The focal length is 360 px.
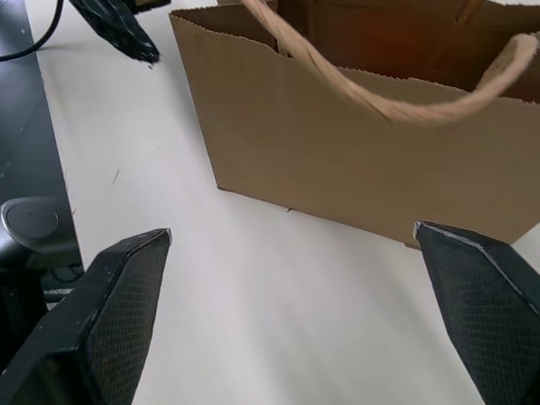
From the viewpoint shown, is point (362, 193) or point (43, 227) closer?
point (362, 193)

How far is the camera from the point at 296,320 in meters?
0.24

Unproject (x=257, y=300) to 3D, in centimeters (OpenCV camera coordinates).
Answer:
(-0.9, 6.9, 25.2)

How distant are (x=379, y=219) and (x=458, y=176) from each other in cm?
7.1

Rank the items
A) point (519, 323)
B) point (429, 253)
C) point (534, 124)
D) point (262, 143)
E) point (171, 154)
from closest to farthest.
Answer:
1. point (519, 323)
2. point (429, 253)
3. point (534, 124)
4. point (262, 143)
5. point (171, 154)

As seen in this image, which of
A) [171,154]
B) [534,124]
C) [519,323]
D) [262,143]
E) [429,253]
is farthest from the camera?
[171,154]

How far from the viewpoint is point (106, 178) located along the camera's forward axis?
303 mm

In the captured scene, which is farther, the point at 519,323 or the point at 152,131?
the point at 152,131

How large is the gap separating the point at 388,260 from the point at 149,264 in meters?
0.21

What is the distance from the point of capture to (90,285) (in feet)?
0.21

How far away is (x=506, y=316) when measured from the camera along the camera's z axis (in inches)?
2.59

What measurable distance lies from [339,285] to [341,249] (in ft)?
0.09

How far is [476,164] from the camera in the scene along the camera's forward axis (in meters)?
0.17

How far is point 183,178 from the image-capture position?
11.73 inches

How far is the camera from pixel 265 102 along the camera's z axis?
0.620ft

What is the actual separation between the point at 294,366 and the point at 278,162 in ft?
0.43

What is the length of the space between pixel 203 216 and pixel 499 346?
23.6cm

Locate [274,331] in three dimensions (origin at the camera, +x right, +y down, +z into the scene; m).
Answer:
(0.003, 0.087, 0.242)

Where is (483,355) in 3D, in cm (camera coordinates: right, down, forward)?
(4.3, 3.1, 7.3)

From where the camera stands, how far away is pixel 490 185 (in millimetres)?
181

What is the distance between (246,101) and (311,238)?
4.70 inches

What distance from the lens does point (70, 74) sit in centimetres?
35.2

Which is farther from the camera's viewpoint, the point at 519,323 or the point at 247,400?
the point at 247,400
